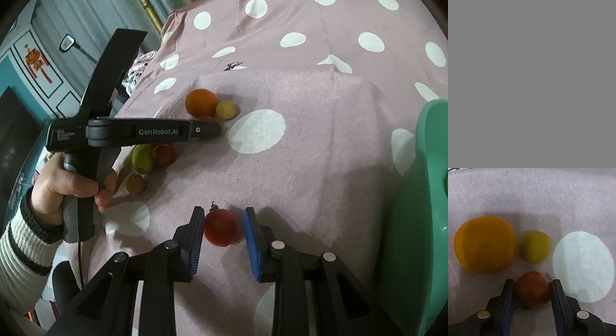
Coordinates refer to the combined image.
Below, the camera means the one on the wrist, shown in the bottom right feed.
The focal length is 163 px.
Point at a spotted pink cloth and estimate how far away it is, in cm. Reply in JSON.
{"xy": [561, 194], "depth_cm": 16.4}
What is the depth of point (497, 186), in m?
0.146
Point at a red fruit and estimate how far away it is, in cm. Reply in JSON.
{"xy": [533, 290], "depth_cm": 10.9}
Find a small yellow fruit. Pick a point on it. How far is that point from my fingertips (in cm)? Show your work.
Where the fingertips would meet: at (532, 284), depth ≈ 13.1 cm
Small yellow fruit: at (536, 246), depth ≈ 12.8 cm
Forward = object depth - fingertip depth = 12.8 - 13.1 = -0.3 cm
Right of the fingertips ≈ 0.3 cm
Down from the fingertips ≈ -3.1 cm
Straight-line distance = sqrt(forward^2 + right^2 + down^2) = sqrt((-0.3)^2 + 0.3^2 + (-3.1)^2) = 3.1 cm
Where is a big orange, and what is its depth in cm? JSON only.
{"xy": [484, 245], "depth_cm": 9.9}
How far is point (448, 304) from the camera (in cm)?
10.6
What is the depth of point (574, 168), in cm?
19.1
